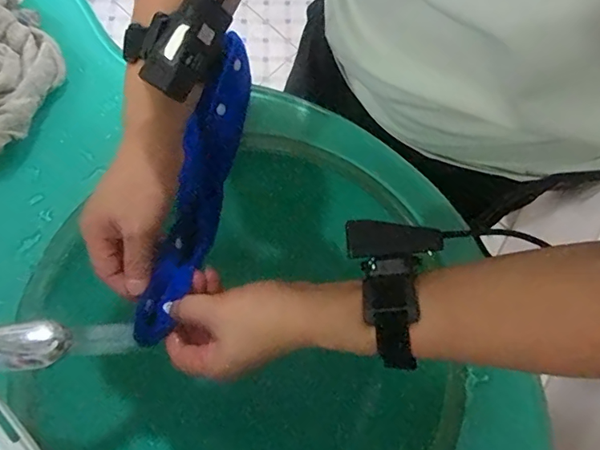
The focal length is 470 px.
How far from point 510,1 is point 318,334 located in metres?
0.23

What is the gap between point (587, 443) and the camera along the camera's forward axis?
60.7 centimetres

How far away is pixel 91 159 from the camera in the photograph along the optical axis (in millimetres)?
475

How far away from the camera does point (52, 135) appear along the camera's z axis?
47.5 cm

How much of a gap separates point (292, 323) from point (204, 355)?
0.08m

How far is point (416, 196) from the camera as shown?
1.671 feet

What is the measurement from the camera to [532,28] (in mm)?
214

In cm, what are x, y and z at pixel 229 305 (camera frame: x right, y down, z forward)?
(-5.4, 5.9, 35.4)

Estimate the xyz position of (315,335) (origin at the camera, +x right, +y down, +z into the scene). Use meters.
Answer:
(0.010, 0.077, 0.335)

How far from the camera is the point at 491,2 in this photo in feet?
0.73

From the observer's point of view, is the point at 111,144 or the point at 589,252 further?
the point at 111,144

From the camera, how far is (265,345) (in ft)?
1.13

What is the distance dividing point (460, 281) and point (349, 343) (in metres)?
0.09

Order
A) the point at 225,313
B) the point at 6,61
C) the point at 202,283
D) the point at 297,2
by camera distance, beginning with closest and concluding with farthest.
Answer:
the point at 225,313 < the point at 202,283 < the point at 6,61 < the point at 297,2

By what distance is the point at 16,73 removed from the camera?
0.45m

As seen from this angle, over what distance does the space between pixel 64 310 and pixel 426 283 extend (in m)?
0.34

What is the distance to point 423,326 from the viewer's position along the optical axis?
0.32 metres

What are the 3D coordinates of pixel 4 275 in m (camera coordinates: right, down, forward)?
(-0.279, 0.047, 0.433)

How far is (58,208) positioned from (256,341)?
10.19 inches

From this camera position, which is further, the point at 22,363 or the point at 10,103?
the point at 10,103

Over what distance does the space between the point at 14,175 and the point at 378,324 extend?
392mm

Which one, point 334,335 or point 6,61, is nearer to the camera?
point 334,335

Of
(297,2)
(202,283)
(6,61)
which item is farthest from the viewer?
(297,2)
